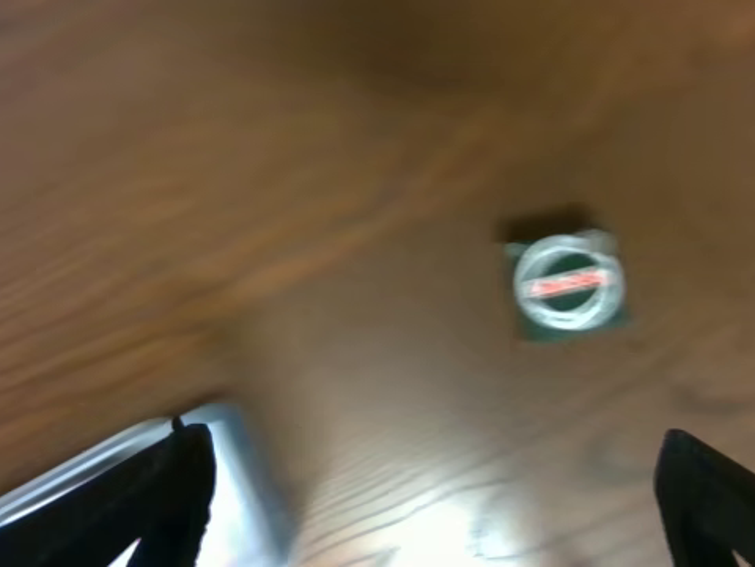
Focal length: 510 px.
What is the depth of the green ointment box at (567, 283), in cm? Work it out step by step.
Physical size ≈ 6.4 cm
Edges: (554, 231), (581, 334)
Size in the image = √((581 − 554)² + (334 − 231)²) = 106 px
Distance from the camera = focal length × physical size / size in the image = 510 × 6.4 / 106 = 30.8 cm
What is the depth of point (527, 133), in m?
0.33
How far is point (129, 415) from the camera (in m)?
0.33
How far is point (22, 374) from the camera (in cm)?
32.5
